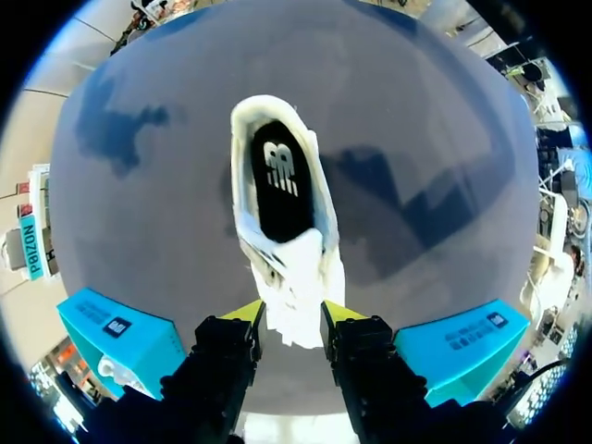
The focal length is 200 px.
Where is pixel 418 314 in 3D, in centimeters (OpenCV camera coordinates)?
(21.9, 15.5, 27.0)

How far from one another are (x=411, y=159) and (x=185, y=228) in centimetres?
33.3

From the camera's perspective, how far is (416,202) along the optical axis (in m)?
0.24

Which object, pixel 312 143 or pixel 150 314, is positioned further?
pixel 150 314

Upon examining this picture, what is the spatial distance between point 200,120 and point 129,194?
0.17 meters

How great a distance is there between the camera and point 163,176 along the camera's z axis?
23.6cm

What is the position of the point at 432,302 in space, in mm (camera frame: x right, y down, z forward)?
(246, 136, 266)

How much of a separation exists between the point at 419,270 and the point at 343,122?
0.24 metres

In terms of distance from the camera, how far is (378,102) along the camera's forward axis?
21.2 centimetres

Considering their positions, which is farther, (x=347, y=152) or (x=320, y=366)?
(x=320, y=366)

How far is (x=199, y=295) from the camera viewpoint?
0.27 metres

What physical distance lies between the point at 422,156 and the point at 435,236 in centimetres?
12.1

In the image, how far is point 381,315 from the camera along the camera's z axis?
27.0 centimetres

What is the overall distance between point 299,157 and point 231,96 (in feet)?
0.48

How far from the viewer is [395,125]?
0.714 ft

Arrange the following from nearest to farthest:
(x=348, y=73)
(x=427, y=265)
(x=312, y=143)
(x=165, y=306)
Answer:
1. (x=312, y=143)
2. (x=348, y=73)
3. (x=427, y=265)
4. (x=165, y=306)

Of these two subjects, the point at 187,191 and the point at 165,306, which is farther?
the point at 165,306

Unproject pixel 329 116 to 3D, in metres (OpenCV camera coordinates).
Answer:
(0.045, -0.141, 0.219)

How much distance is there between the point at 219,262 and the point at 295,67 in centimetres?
29.4

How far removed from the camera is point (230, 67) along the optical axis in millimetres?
205

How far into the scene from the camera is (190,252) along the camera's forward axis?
0.837ft

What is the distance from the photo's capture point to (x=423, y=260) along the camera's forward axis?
0.25 metres

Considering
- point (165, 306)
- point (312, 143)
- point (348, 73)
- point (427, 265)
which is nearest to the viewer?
point (312, 143)
